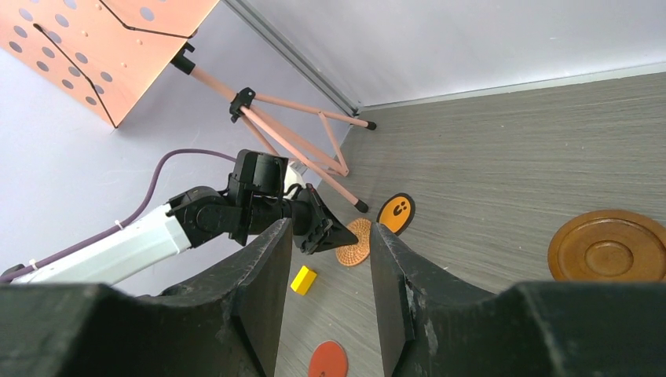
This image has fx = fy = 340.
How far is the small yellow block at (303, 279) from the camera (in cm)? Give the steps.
Actual size: about 5.1 cm
Opposite edges: (296, 292), (310, 270)
Apparent size = sqrt((310 - 296)^2 + (292 - 270)^2) = 26 px
Depth = focal length * actual size / apparent size = 340 * 5.1 / 26 = 66.7 cm
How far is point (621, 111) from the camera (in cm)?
42.5
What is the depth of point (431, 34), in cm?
58.6
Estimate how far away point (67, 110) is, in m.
0.624
